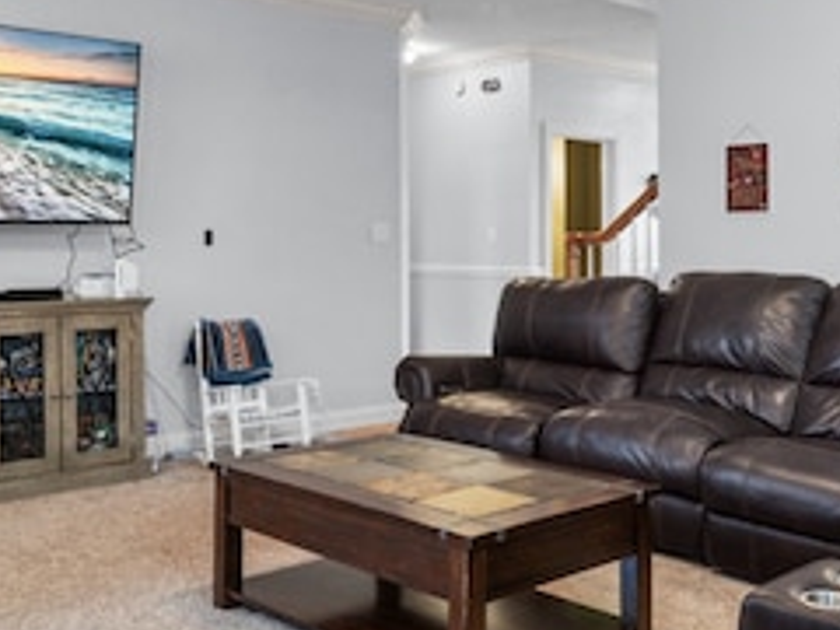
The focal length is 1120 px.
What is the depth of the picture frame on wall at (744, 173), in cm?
560.5
